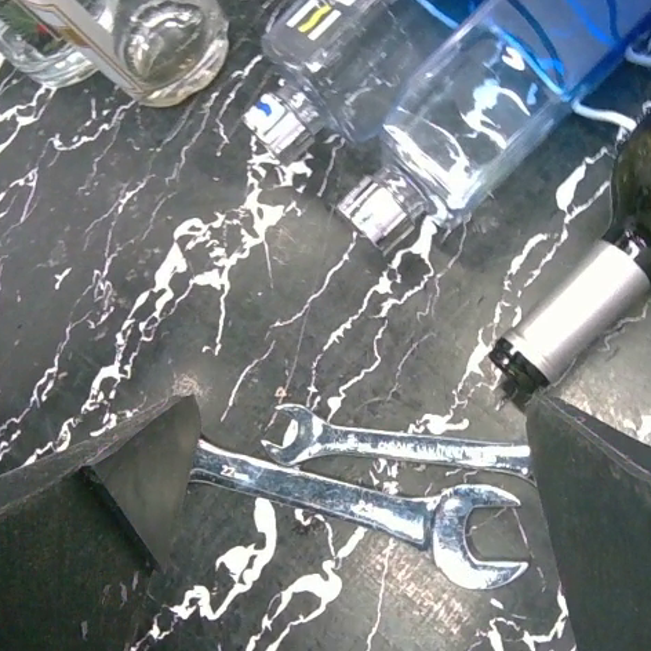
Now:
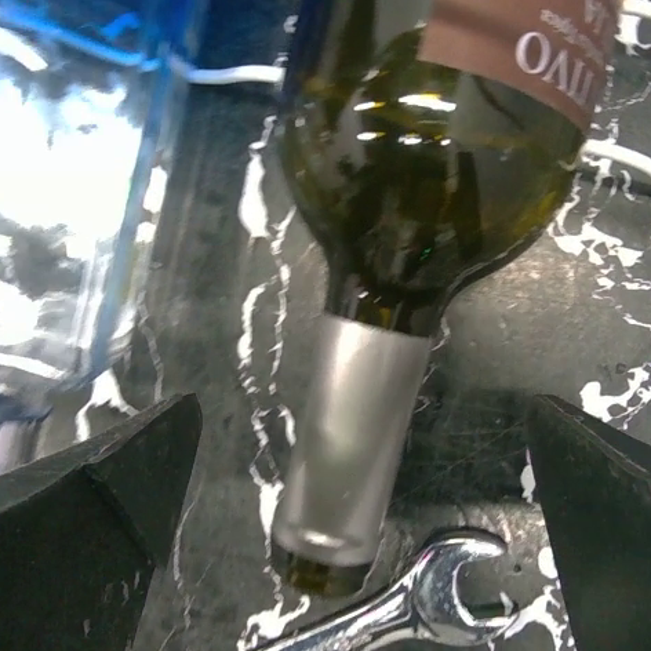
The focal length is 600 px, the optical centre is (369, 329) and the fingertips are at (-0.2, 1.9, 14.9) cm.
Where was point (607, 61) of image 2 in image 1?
out of view
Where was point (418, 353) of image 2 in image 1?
[642, 287]
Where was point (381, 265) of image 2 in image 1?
out of view
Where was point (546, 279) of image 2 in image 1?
out of view
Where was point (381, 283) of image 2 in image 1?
[650, 233]
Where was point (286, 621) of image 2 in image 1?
[448, 428]
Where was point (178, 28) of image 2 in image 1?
[584, 84]
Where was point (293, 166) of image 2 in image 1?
[626, 162]
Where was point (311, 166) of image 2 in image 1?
[635, 167]
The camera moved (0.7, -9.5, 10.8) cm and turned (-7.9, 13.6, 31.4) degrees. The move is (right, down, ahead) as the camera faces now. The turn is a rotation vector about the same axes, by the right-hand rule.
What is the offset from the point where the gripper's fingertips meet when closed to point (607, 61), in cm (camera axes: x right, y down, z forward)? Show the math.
Same point in image 1: out of view, so can't triangulate
Depth by eye ≈ 13.0 cm
Right of the camera = (x - centre x) * depth / focal length = (607 - 369) * 13.0 / 600 = 5.2 cm
Down from the camera = (y - centre y) * depth / focal length = (61 - 329) * 13.0 / 600 = -5.8 cm
From the fingertips = (right, down, depth) - fingertips = (5.2, -5.8, 13.0) - (-0.2, 1.9, 14.9) = (5.4, -7.7, -1.9) cm
Between the fingers? no
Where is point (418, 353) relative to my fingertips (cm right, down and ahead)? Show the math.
Same point in image 1: (642, 287)
Lens distortion: small
Corrected for the turn = (642, 287) rotated by (7.9, -13.6, -31.4) degrees = (417, 116)
Parallax in y = 116 - 353 = -237 px
Pixels from centre = 116 - 329 = -213 px
Depth = (focal length * move down - pixels from centre * move ahead) / parallax = (600 * (-9.5) - (-213) * 10.8) / (-237) = (-5700 - (-2300.4)) / (-237) = -3399.6 / (-237) = 14.3 cm
Right of the camera = (x - centre x) * depth / focal length = (418 - 369) * 14.3 / 600 = 1.2 cm
Down from the camera = (y - centre y) * depth / focal length = (353 - 329) * 14.3 / 600 = 0.6 cm
From the fingertips = (right, down, depth) - fingertips = (1.2, 0.6, 14.3) - (-0.2, 1.9, 14.9) = (1.4, -1.3, -0.6) cm
Between the fingers? maybe
